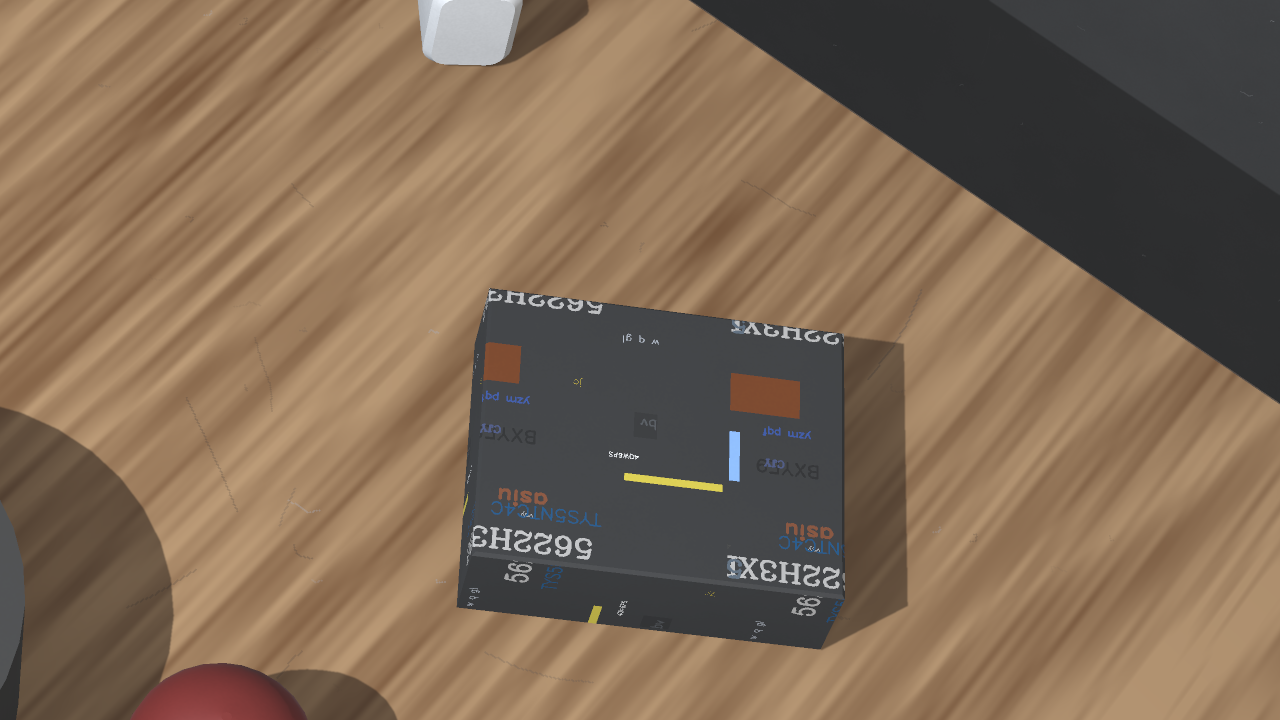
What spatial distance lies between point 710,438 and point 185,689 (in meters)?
0.147

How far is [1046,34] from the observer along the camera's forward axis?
1.329 meters

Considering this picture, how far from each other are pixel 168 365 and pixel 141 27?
10.3cm

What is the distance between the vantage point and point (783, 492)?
0.802 meters

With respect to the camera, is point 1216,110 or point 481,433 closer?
point 481,433

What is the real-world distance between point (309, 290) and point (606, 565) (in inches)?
4.50

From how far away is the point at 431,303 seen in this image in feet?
2.771

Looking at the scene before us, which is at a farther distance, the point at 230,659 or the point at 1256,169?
the point at 1256,169

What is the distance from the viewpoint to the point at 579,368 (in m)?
0.810

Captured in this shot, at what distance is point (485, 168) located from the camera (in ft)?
2.855

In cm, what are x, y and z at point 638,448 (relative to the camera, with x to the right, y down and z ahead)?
(0.0, 2.1, 80.1)

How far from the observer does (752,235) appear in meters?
0.874

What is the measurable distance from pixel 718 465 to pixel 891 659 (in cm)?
6.4

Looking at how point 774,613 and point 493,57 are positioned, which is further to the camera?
point 493,57

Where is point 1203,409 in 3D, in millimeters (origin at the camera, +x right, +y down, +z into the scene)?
(145, 13, 871)

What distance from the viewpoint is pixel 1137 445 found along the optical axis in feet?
2.825

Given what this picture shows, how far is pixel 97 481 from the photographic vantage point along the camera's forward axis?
0.800 meters
